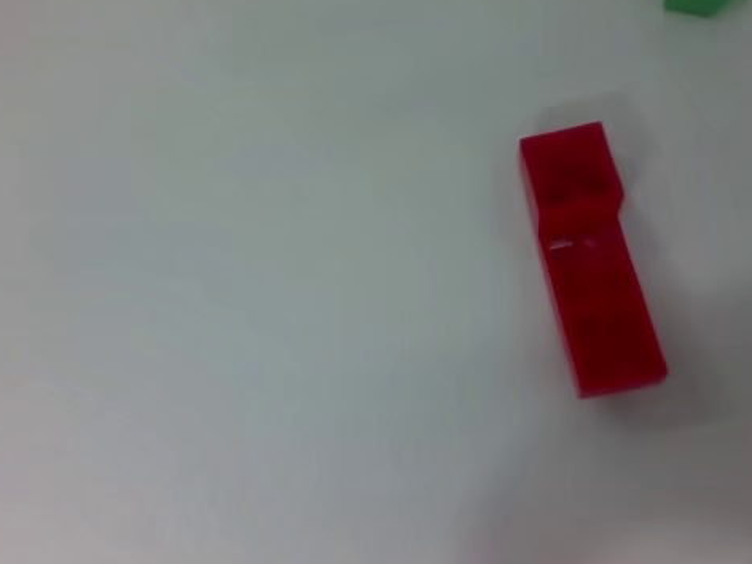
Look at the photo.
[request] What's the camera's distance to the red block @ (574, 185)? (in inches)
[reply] 7.0 in
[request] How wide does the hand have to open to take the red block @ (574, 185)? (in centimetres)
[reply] 1.5 cm
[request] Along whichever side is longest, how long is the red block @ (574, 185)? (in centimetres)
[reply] 5.0 cm
